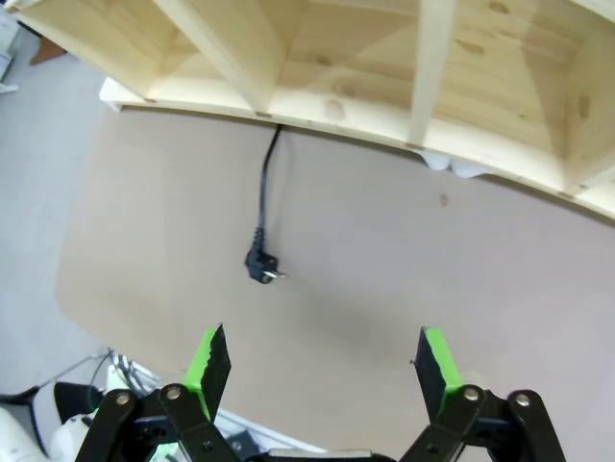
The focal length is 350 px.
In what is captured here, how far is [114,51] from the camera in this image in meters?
0.350

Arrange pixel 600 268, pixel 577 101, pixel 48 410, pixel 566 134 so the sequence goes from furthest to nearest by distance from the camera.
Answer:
pixel 48 410 → pixel 600 268 → pixel 566 134 → pixel 577 101

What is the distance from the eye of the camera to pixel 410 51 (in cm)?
36.8

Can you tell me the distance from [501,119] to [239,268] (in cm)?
37.7

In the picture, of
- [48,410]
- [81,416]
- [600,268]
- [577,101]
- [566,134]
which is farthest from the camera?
[48,410]

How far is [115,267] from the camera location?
0.508 m

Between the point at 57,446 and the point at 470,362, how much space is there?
2.067 feet

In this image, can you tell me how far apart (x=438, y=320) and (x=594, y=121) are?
0.294 meters

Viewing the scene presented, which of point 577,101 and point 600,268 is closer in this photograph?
point 577,101

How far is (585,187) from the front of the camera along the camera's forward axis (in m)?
0.277

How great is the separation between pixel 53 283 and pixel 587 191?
87.59 inches

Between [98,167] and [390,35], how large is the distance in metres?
0.524

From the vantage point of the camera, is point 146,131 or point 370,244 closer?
point 370,244

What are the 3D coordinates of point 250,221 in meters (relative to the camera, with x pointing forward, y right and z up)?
(0.464, -0.078, 0.024)

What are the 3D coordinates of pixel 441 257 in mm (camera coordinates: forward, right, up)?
(406, 164, -21)

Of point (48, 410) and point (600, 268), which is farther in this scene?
point (48, 410)

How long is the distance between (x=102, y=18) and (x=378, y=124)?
36.0 centimetres

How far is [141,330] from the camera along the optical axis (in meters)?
0.486

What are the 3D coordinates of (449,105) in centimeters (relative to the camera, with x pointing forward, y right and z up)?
(35.0, 15.9, 15.1)

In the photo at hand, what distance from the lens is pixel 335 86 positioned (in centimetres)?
38.2

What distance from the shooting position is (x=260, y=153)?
0.470 meters

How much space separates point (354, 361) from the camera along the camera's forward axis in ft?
1.364

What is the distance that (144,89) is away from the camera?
1.414 ft
